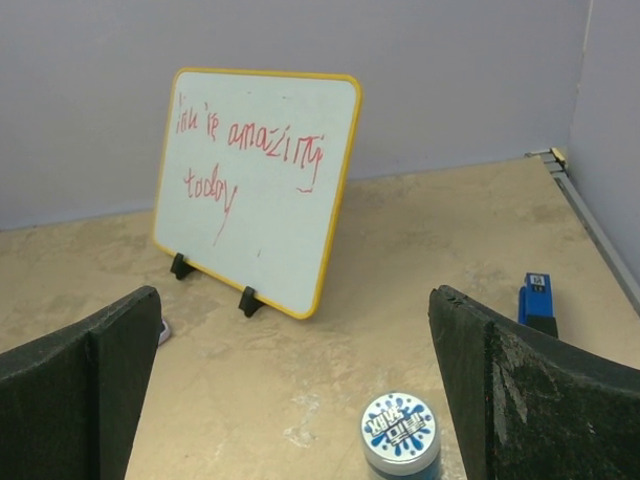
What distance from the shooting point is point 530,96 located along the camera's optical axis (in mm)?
709

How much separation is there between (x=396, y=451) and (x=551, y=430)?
0.977 feet

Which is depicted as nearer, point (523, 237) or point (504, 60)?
point (523, 237)

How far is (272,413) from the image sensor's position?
18.54 inches

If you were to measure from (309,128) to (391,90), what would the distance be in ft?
0.83

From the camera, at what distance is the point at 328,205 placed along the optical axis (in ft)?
1.66

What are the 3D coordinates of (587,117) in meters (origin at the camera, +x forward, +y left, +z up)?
(0.667, -0.382, 0.175)

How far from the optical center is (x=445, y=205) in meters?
0.68

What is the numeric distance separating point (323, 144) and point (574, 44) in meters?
0.42

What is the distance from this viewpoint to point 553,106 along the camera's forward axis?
715 mm

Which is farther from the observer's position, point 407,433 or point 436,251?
point 436,251

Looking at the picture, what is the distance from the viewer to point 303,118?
52.6 cm

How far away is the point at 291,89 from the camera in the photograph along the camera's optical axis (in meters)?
0.54

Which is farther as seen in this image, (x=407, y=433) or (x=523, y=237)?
(x=523, y=237)

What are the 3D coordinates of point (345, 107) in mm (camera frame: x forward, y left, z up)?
(490, -26, 141)

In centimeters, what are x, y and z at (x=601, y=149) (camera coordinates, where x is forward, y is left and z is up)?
(62.6, -37.8, 12.2)

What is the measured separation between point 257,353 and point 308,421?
113 mm

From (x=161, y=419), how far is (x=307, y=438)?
0.554 ft

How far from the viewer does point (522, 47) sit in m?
0.67

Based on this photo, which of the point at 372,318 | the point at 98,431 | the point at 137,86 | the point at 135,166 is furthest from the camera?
the point at 135,166

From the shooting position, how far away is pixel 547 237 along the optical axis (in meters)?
0.59

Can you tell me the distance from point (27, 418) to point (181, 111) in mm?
657

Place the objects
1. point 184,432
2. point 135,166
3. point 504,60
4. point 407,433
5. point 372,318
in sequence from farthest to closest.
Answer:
1. point 135,166
2. point 504,60
3. point 372,318
4. point 184,432
5. point 407,433
